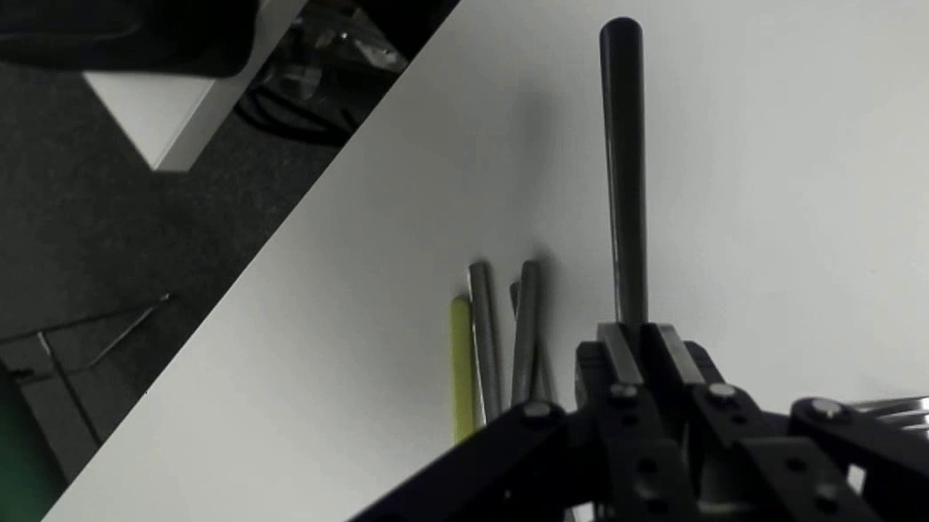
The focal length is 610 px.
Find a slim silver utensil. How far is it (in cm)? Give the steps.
Pixel: (626, 173)
Opposite edges: (620, 18), (633, 327)
Size in pixels = sqrt((633 - 620)**2 + (327 - 18)**2) = 309 px
Actual size ~ 8.7 cm
Depth = focal length * actual size / size in pixels = 610 * 8.7 / 309 = 17.2 cm
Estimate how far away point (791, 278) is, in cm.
26.6
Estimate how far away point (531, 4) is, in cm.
29.2
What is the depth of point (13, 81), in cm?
153.0
